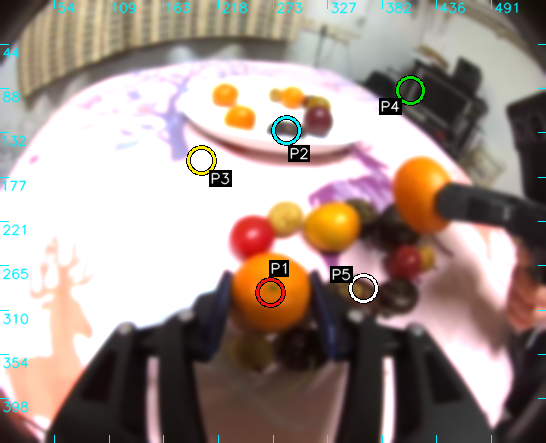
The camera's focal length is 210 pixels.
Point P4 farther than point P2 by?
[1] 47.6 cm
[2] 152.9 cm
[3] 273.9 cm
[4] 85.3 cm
4
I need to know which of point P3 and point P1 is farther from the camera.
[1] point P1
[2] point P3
2
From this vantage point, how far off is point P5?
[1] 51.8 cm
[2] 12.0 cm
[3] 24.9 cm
2
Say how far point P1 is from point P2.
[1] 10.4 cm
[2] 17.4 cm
2
